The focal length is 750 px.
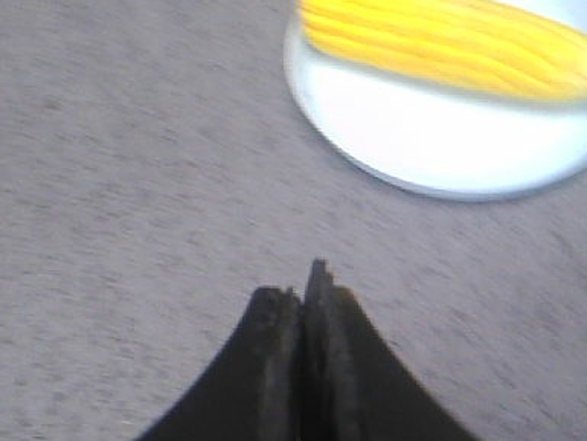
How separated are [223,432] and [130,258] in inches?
11.75

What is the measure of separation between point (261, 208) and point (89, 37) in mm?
174

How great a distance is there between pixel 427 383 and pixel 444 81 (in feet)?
0.53

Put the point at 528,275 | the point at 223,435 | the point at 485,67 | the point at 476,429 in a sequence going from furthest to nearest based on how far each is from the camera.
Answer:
the point at 485,67 > the point at 528,275 > the point at 476,429 > the point at 223,435

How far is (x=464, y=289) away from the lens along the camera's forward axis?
13.58 inches

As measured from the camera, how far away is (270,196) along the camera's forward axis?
0.38 metres

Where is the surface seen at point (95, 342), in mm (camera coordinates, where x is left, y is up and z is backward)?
(89, -55, -344)

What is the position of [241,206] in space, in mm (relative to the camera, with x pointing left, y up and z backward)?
(26, 7, -380)

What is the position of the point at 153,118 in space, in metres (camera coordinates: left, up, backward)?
(0.079, 0.057, -0.418)

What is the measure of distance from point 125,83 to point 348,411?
1.245 feet

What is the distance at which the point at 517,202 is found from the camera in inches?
14.53

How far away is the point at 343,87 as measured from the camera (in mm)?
415

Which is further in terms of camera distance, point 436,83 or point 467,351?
point 436,83

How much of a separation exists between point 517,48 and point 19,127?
273 millimetres

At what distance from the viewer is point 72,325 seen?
1.145 feet

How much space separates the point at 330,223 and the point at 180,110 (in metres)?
0.12

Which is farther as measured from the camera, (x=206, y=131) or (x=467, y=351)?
(x=206, y=131)

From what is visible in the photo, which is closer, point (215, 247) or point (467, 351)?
point (467, 351)

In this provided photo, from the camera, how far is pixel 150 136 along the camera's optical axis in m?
0.41

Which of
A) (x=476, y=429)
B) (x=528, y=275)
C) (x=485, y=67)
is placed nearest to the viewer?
(x=476, y=429)

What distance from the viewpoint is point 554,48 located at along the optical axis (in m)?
0.36

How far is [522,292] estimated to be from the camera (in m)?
0.34

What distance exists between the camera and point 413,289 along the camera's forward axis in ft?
1.14
